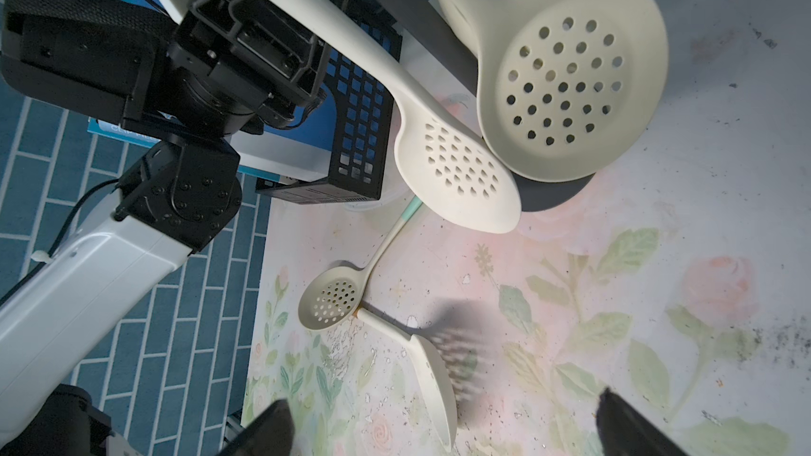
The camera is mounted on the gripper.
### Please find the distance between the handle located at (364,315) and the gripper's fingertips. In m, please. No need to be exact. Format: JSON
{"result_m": 0.38}

